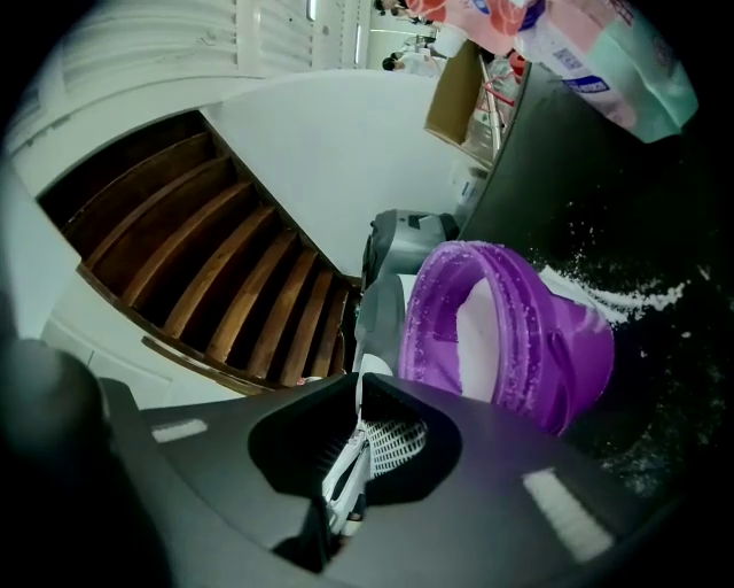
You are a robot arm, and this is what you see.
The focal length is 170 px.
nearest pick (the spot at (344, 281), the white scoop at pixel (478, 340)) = white scoop at pixel (478, 340)
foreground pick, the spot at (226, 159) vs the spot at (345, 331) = spot at (345, 331)
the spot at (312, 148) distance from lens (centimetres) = 94.8
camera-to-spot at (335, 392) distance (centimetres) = 8.1
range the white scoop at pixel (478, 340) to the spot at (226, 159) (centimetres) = 166.9
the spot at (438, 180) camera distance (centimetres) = 103.6
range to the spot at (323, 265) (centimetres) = 172.8
